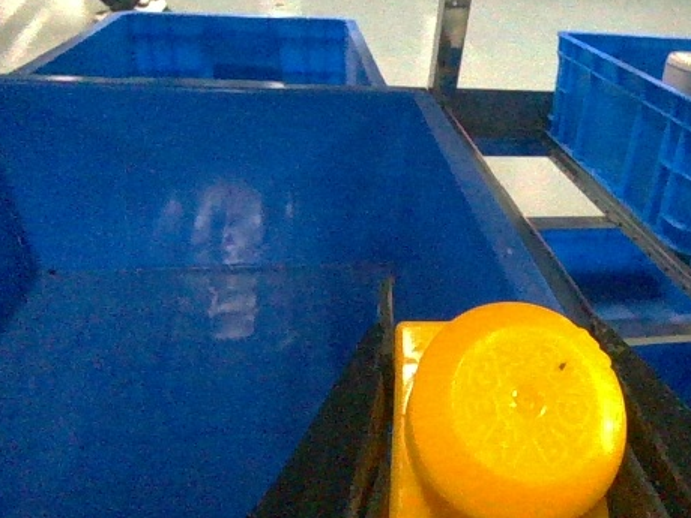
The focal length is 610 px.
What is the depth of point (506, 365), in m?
0.07
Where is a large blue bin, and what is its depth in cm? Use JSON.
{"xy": [296, 51], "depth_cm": 88.4}
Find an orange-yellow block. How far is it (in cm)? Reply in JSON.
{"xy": [509, 439], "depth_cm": 6.7}
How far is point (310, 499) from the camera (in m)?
0.06
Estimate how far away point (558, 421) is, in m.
0.07
